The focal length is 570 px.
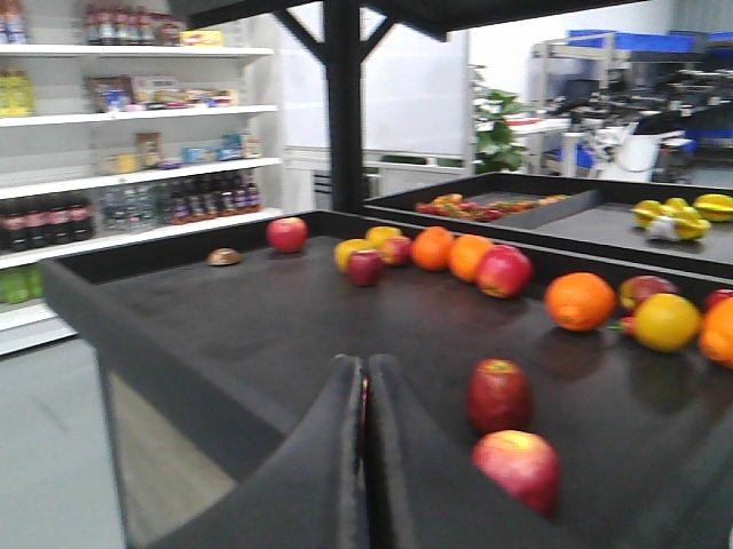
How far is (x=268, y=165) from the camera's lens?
11.266ft

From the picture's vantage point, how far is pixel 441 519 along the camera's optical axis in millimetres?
63

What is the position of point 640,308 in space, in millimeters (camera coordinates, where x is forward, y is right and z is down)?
(802, 390, 72)

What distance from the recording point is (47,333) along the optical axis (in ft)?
8.582

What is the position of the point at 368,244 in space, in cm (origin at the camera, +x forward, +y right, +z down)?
(121.4, 1.1, -2.8)

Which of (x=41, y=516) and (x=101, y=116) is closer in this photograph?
(x=41, y=516)

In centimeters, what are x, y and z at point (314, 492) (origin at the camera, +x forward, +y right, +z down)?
(6.9, -0.6, 2.9)

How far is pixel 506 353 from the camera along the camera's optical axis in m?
0.813

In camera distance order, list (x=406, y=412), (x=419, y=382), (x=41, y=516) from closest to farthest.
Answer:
(x=406, y=412), (x=419, y=382), (x=41, y=516)

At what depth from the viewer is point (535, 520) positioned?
0.063m

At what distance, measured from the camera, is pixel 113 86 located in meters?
2.881

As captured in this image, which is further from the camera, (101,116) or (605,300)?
(101,116)

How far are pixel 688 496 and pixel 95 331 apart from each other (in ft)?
2.809

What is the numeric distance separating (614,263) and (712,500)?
626 mm

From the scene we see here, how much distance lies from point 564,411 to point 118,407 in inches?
35.52

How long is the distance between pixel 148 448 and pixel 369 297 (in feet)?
1.639

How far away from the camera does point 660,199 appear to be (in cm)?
169.7

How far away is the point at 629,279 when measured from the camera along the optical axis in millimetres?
976

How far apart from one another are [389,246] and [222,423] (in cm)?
69.2

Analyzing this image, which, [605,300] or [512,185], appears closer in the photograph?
[605,300]

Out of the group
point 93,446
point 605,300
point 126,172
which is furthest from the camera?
point 126,172

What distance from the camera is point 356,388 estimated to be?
10.0 cm

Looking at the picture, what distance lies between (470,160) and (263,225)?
93.8 cm
